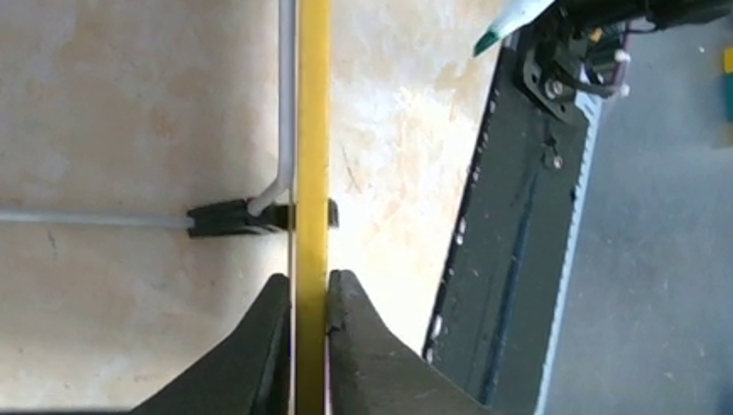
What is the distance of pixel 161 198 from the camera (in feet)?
1.040

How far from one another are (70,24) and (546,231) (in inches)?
14.32

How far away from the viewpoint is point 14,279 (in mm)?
268

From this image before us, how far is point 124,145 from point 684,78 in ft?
2.050

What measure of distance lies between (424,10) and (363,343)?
38.6cm

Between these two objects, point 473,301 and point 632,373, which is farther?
point 632,373

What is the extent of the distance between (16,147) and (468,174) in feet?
0.957

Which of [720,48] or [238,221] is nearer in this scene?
[238,221]

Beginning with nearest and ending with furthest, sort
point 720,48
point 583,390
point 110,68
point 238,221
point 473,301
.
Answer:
point 110,68 < point 238,221 < point 473,301 < point 583,390 < point 720,48

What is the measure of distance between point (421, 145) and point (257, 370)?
36.4 cm

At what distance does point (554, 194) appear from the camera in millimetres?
548

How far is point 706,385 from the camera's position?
73.4 centimetres

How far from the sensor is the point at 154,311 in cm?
31.1

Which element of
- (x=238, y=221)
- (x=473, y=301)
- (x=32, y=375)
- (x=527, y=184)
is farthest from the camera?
(x=527, y=184)

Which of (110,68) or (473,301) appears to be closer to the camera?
(110,68)

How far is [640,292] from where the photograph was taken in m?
0.647

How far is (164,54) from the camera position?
32.2 centimetres

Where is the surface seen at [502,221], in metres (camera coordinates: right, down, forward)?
(0.090, 0.010, 0.502)

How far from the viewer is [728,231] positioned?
81.2 cm

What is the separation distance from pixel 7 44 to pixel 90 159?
5.5cm

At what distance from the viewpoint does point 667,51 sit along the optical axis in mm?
726

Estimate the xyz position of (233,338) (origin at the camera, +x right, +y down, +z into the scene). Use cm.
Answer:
(-2.0, 1.9, 10.6)

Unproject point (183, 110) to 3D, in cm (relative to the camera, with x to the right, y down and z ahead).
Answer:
(-8.4, -4.4, 32.7)
